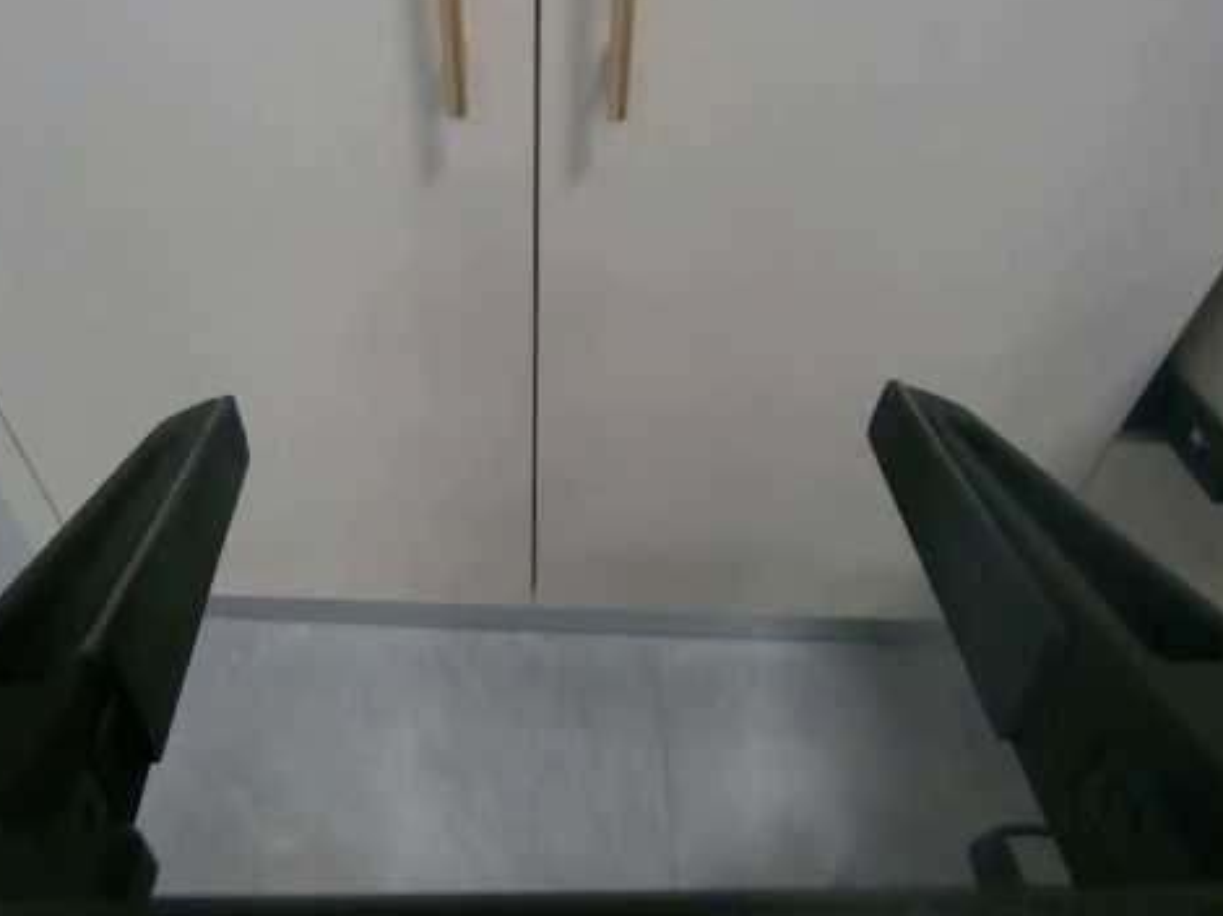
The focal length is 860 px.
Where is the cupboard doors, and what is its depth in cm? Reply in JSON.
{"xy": [844, 266], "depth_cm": 53.4}
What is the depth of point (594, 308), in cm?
56.9
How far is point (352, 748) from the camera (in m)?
0.845
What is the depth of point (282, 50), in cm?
45.8
